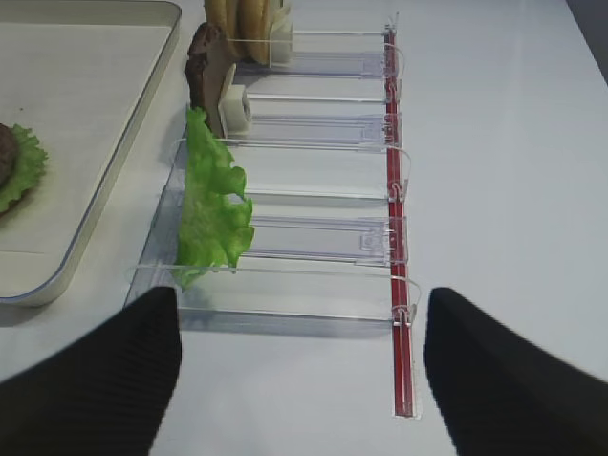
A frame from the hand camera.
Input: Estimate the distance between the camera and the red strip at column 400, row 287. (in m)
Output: 0.322 m
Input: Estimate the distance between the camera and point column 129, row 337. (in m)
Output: 0.091 m
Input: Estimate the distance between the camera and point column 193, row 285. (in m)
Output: 0.327 m
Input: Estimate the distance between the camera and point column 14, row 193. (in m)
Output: 0.352 m
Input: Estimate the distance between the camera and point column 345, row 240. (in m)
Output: 0.346 m
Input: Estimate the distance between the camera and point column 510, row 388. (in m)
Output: 0.079 m
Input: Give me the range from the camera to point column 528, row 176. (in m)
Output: 0.377 m
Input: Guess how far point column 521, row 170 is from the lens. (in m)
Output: 0.381 m
